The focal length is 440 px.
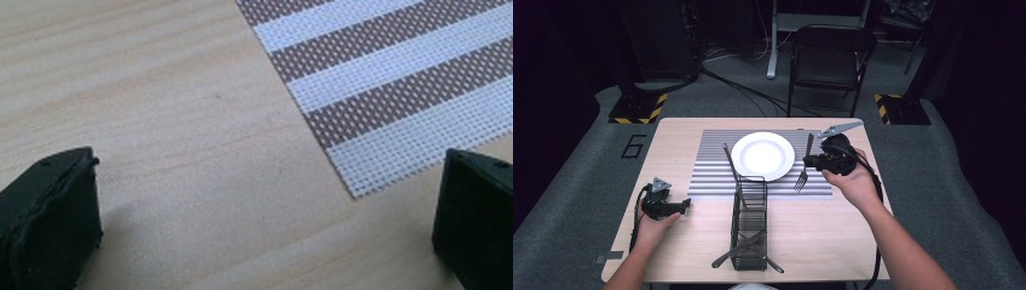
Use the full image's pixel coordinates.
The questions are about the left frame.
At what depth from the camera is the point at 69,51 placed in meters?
0.124

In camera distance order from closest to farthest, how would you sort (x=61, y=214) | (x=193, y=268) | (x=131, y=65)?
(x=61, y=214) < (x=193, y=268) < (x=131, y=65)

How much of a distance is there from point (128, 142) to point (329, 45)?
0.209 feet

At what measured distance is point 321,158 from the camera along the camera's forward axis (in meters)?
0.112

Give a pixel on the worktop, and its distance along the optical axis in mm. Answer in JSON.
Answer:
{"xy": [7, 33], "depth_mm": 126}

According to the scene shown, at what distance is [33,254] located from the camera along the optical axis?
0.216ft

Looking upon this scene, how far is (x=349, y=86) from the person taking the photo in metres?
0.123

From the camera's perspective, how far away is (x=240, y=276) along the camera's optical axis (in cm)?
9.6

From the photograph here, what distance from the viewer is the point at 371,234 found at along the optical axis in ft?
0.338

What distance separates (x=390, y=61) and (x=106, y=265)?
93 mm

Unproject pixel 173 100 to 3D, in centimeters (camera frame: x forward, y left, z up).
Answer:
(11.8, 2.3, 1.2)

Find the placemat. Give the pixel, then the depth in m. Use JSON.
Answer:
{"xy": [453, 23], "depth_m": 0.137}

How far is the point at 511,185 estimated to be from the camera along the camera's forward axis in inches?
2.68

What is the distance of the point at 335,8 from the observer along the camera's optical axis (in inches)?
5.41

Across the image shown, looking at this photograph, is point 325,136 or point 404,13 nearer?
point 325,136

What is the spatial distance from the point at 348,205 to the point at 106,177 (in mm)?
59

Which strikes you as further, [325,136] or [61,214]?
[325,136]

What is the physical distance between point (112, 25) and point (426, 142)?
0.311ft

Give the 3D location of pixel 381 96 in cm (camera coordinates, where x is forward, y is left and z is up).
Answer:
(12.2, -3.4, 1.3)
